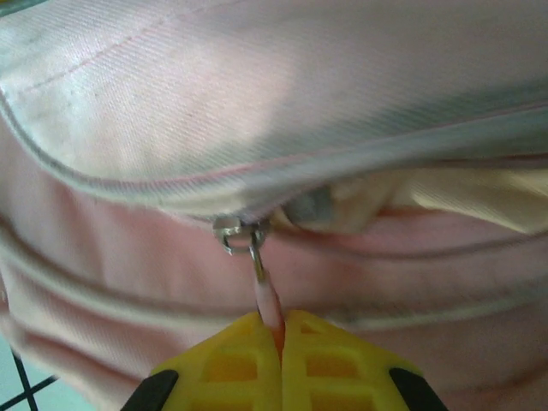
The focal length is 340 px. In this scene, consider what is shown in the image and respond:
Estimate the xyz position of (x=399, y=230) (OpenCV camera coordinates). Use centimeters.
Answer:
(3.9, 0.7, 10.4)

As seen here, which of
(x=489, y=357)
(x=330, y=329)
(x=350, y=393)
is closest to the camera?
(x=350, y=393)

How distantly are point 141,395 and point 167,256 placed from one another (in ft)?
0.23

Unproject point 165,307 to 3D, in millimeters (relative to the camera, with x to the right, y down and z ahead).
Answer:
(-39, 36, 122)

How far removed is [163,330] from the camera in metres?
0.12

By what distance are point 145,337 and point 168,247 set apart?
36 millimetres

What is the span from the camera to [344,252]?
10.7cm

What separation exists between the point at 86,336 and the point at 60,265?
3.0cm

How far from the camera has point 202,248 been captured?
0.399 feet

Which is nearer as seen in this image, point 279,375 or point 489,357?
point 279,375

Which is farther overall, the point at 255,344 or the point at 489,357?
the point at 489,357

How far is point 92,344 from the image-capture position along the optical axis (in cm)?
12.9

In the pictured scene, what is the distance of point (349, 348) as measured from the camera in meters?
0.07

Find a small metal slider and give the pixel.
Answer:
[231,229]

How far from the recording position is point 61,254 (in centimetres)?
13.3

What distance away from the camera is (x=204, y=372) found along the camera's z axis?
65mm

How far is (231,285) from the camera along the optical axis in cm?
11.9

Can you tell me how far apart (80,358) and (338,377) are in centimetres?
11.4
